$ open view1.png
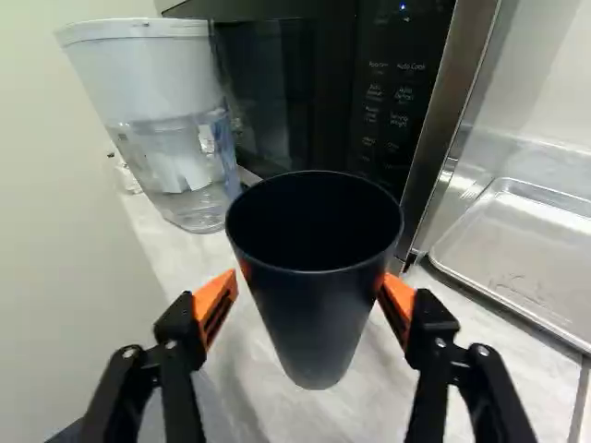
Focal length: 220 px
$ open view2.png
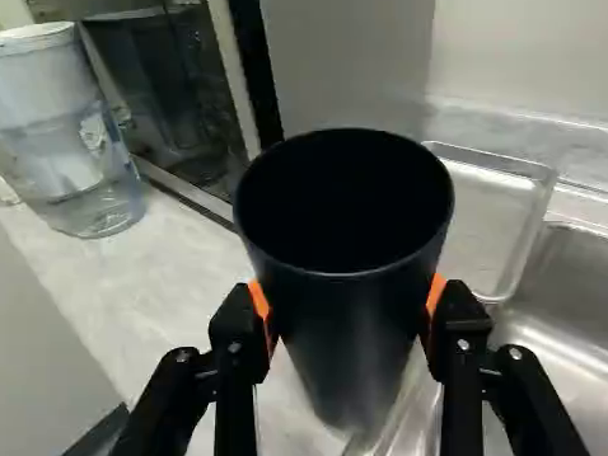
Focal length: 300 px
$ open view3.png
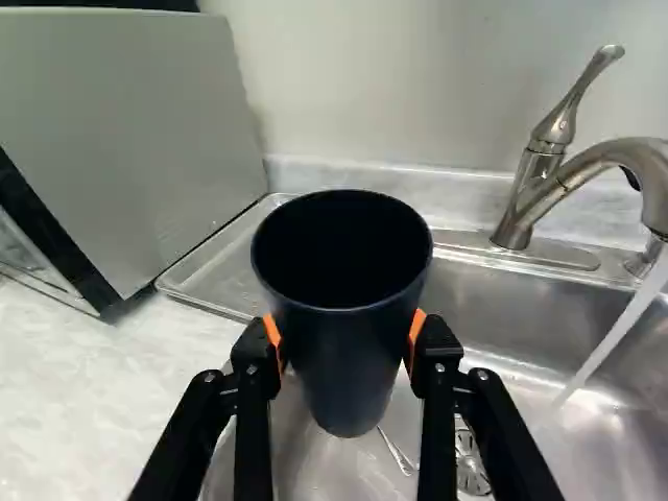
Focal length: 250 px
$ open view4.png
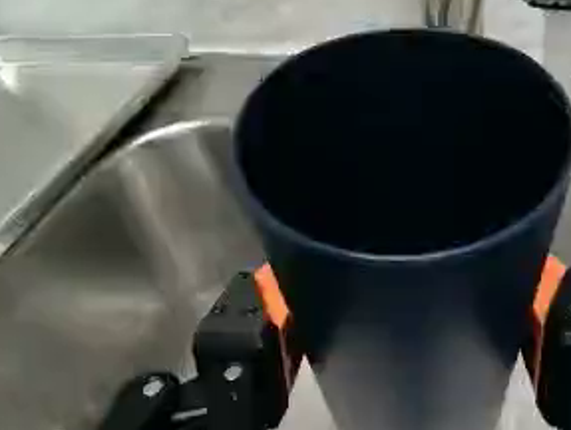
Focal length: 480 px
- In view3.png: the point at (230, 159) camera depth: 43.7 centimetres
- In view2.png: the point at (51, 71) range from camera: 34.7 centimetres
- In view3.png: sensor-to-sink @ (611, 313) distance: 35.2 centimetres
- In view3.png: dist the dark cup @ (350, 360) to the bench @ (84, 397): 33.3 centimetres
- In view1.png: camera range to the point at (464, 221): 33.2 centimetres
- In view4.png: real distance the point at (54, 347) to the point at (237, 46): 30.0 centimetres
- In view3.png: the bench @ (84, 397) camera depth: 25.6 centimetres
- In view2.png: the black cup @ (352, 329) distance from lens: 10.6 centimetres
